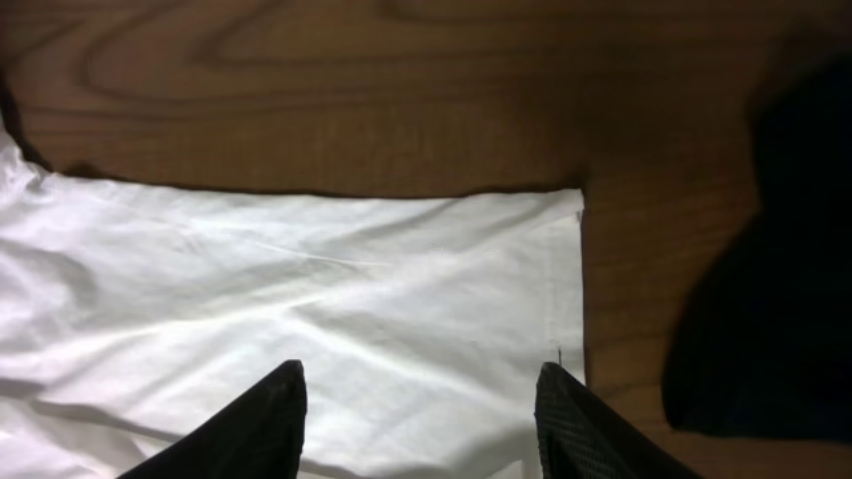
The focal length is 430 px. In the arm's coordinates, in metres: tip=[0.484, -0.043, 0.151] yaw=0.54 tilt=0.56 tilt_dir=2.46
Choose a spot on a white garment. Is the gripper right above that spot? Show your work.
White garment: pixel (176, 288)
Spot straight below the gripper: (479, 323)
Gap right in the picture ~ -0.205 m
Gap up in the picture ~ 0.017 m
Picture right, in the arm's axes = (cos(yaw), sin(yaw)) = (cos(0.54), sin(0.54)) = (0.858, 0.514)
Picture up, in the arm's axes = (-sin(yaw), cos(yaw)) = (-0.514, 0.858)
Move = gap right * picture right + gap up * picture up = -0.205 * (0.858, 0.514) + 0.017 * (-0.514, 0.858) = (-0.185, -0.091) m
Target = tip + move = (0.484, -0.043) + (-0.185, -0.091) = (0.299, -0.134) m
Length of the move = sqrt((-0.185)**2 + (-0.091)**2) = 0.206 m
Lined up (within 0.02 m)? 0.206 >= 0.02, so no
